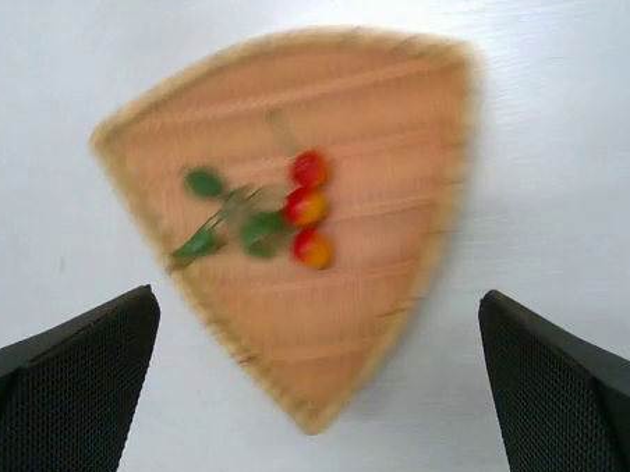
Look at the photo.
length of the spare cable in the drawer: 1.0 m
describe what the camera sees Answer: A roughly triangular wooden-looking tray on a pale surface holds three small red and yellow round fruits and some green leaves, with two dark gripper fingers at the lower corners.
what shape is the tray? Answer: roughly triangular, with curved sides
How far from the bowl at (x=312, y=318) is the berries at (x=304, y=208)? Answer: 7.0 centimeters.
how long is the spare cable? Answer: 1.0 m
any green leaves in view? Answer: yes, a few
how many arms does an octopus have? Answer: An octopus has eight arms.
